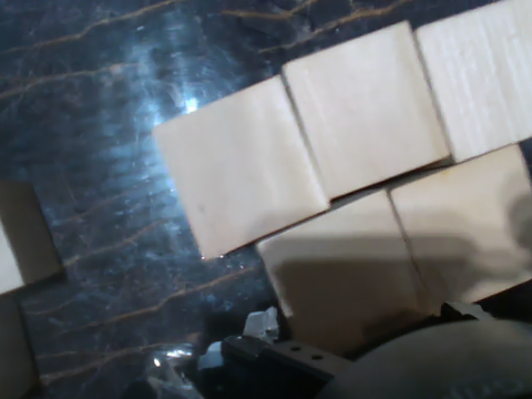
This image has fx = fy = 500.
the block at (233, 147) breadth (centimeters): 5.6
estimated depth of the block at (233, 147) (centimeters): 21.1
